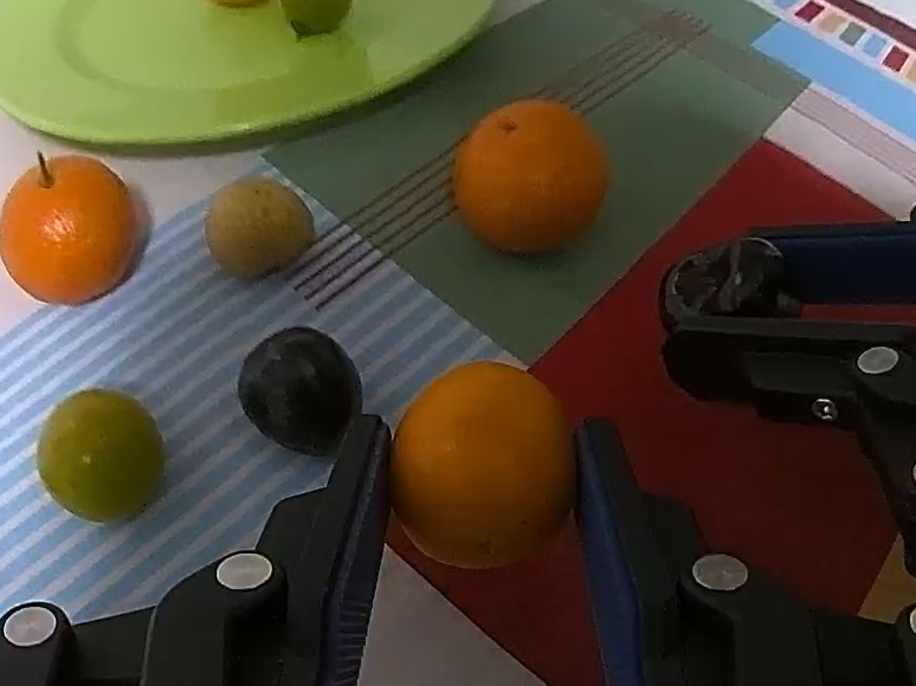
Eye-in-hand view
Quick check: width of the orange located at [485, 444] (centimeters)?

2.8 centimetres, roughly.

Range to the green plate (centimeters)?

It's roughly 25.1 centimetres from the lens.

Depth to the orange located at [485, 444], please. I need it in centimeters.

Depth: 10.7 centimetres.

